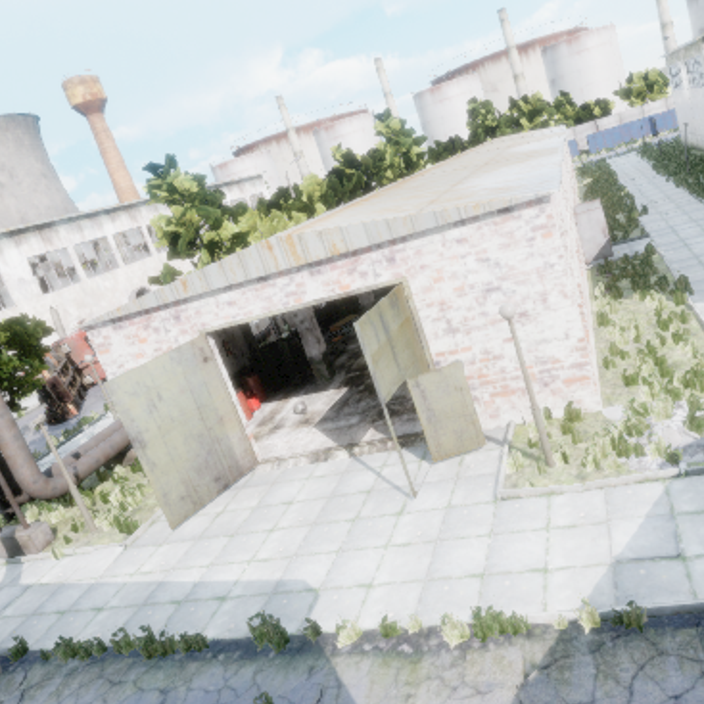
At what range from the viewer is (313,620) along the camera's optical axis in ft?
34.3

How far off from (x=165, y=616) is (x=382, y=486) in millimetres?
4862

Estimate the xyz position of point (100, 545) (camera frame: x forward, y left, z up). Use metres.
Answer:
(15.71, 5.97, -4.61)

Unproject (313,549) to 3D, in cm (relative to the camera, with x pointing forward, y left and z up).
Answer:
(1242, 70, -384)

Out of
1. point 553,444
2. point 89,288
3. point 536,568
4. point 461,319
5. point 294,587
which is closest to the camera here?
point 536,568

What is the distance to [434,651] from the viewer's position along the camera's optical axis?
887 cm

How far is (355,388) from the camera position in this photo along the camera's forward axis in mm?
20221

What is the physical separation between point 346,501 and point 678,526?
6820 millimetres

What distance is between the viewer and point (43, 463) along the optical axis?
80.8 feet

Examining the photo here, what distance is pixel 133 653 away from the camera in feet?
37.6

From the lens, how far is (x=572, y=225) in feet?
72.7

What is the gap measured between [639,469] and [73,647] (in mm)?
10745

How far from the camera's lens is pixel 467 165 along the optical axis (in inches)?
977

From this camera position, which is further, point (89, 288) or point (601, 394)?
point (89, 288)

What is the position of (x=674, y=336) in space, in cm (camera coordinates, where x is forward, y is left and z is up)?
(1506, -828, 41)

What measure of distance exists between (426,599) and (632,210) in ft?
91.8

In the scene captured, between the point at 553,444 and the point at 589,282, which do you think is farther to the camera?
the point at 589,282

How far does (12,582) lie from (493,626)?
489 inches

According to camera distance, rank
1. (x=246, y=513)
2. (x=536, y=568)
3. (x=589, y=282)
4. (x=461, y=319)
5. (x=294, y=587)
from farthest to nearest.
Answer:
(x=589, y=282), (x=246, y=513), (x=461, y=319), (x=294, y=587), (x=536, y=568)

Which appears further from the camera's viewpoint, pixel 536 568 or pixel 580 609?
pixel 536 568

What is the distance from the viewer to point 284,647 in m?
10.0

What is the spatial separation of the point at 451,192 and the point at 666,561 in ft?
33.3

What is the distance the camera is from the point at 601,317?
707 inches
